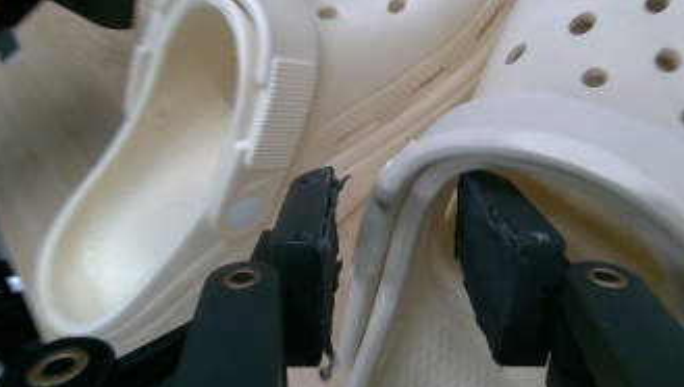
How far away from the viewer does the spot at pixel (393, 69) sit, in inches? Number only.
6.6
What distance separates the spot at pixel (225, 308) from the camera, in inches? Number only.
2.6
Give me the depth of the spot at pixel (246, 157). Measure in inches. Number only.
5.8
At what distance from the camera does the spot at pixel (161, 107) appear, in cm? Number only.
20.4
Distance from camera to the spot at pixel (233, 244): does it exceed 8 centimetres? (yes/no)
yes
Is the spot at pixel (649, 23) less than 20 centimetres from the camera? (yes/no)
yes
